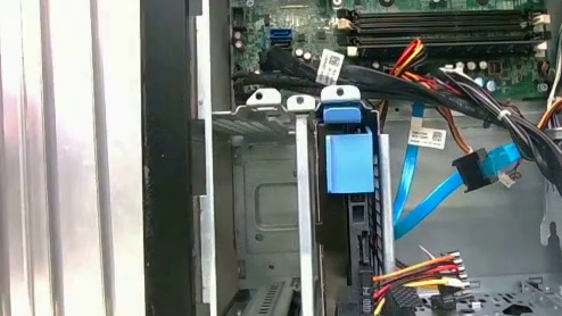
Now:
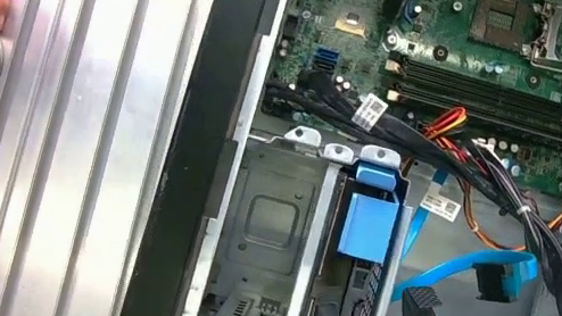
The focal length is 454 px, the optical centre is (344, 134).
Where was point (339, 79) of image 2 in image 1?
[299, 52]
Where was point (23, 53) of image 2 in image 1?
[1, 123]
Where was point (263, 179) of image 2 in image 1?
[258, 169]
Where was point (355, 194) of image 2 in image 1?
[328, 136]
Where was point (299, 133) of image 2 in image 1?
[259, 96]
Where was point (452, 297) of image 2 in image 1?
[470, 224]
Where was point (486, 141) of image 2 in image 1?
[453, 66]
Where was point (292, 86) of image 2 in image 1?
[257, 72]
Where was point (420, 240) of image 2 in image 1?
[424, 180]
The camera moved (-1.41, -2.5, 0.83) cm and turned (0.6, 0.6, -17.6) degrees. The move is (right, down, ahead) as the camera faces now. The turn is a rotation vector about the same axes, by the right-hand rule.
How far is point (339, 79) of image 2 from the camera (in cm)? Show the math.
In image 1: (299, 52)
Lens distortion: small
With the camera's turn undone = (299, 52) rotated by (-0.6, -0.6, 17.6) degrees = (321, 46)
Parallax in y = 46 − 79 = -33 px
Pixels from centre = 46 − 134 = -88 px
Depth = (focal length × move down − pixels from centre × move ahead) ÷ parallax = (454 × (-2.5) − (-88) × 0.83) ÷ (-33) = (-1135 − (-73.04)) ÷ (-33) = -1061.96 ÷ (-33) = 32.2 cm
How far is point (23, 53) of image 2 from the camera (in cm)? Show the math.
In image 1: (1, 123)
Lens distortion: small
With the camera's turn undone = (1, 123) rotated by (-0.6, -0.6, 17.6) degrees = (13, 23)
Parallax in y = 23 − 53 = -30 px
Pixels from centre = 23 − 134 = -111 px
Depth = (focal length × move down − pixels from centre × move ahead) ÷ parallax = (454 × (-2.5) − (-111) × 0.83) ÷ (-30) = (-1135 − (-92.13)) ÷ (-30) = -1042.87 ÷ (-30) = 34.8 cm
